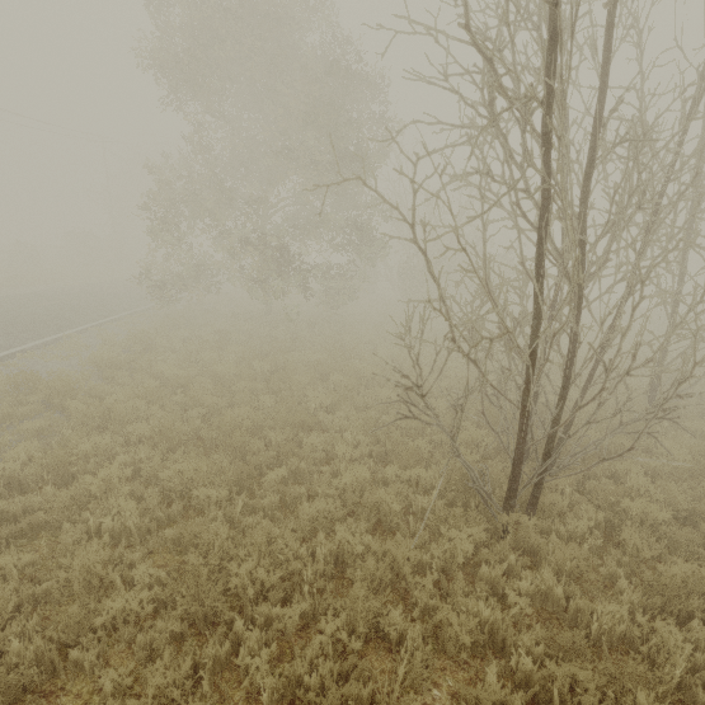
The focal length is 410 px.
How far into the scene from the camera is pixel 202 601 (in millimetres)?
4358

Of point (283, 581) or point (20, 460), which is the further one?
point (20, 460)

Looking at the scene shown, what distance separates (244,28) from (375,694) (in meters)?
19.1

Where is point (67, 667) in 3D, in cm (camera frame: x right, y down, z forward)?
(-262, 291, 379)

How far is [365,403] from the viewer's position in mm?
10242

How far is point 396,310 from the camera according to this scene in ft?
85.0

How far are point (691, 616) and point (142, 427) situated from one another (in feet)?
28.5

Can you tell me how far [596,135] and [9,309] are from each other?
69.1ft

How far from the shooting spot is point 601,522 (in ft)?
19.9

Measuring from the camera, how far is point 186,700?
11.9 ft

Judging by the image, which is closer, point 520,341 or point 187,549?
point 187,549

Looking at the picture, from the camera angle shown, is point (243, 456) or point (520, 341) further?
point (520, 341)

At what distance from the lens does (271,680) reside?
3591 millimetres

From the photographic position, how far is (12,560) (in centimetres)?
449

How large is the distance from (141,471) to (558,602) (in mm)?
6290

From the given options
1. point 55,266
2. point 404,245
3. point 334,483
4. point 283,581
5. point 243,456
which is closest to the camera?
point 283,581

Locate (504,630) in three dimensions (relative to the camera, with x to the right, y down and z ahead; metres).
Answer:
(1.61, 2.93, 4.22)

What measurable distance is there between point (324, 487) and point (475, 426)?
403cm

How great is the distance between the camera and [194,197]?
17273 mm

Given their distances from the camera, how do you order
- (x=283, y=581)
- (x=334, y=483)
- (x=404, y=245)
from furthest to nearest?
(x=404, y=245), (x=334, y=483), (x=283, y=581)

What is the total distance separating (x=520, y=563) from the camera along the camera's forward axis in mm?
5070

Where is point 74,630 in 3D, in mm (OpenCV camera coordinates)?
(-2702, 2712, 4002)
